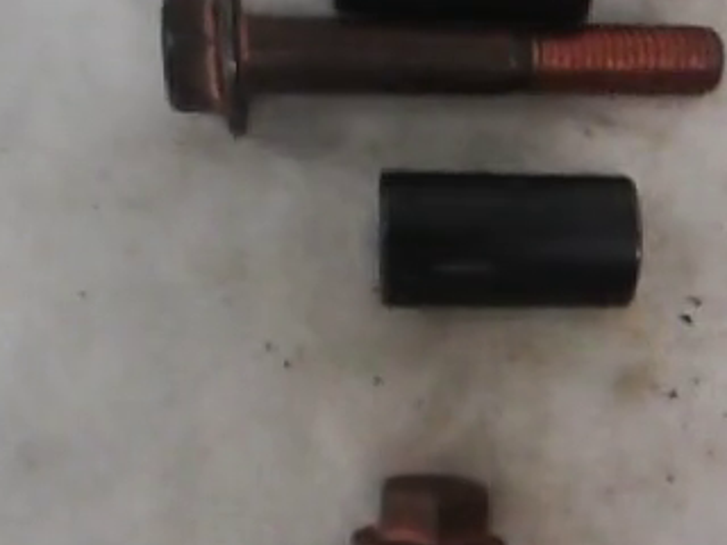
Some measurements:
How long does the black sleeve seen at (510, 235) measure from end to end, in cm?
3.3 cm.
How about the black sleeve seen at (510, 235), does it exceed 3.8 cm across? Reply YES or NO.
NO.
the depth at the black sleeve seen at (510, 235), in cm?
14.3 cm.
